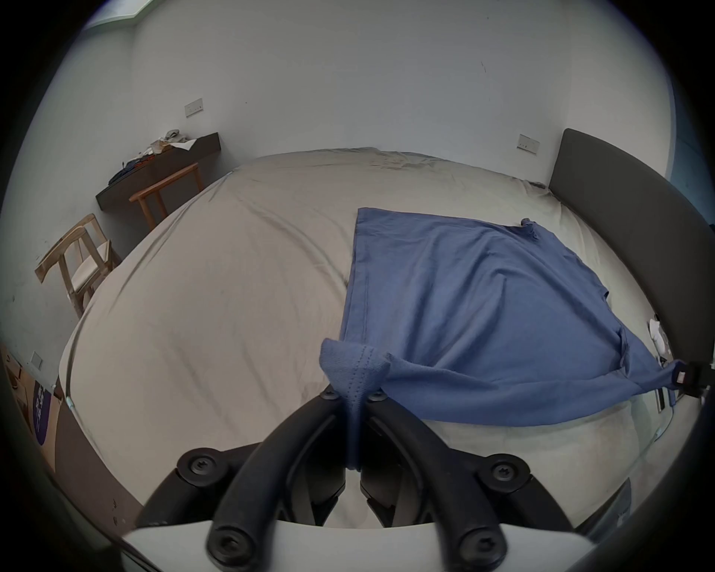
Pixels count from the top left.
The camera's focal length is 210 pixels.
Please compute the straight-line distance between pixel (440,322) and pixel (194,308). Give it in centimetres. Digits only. 37.6
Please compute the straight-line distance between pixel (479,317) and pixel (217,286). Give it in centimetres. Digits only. 41.4
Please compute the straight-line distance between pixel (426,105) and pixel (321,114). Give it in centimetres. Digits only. 58.5
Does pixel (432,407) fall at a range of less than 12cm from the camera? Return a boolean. False
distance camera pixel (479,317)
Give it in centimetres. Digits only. 25.8
